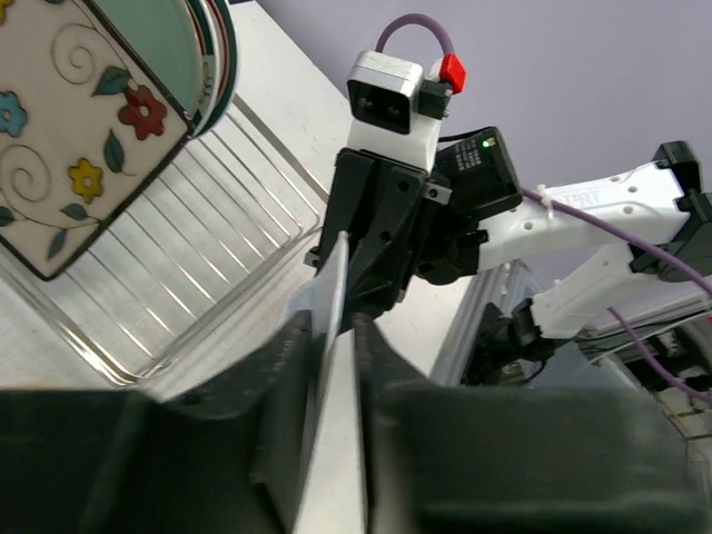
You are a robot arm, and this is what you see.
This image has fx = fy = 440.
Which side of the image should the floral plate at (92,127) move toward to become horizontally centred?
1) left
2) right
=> 2
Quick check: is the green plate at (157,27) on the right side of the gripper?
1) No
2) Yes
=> 1
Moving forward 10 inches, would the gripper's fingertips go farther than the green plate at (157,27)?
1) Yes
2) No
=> 2
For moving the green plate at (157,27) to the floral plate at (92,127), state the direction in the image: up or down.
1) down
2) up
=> 1
